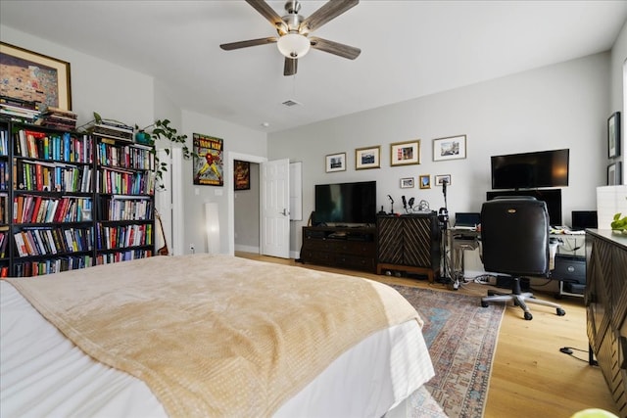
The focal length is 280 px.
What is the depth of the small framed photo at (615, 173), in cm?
271.9
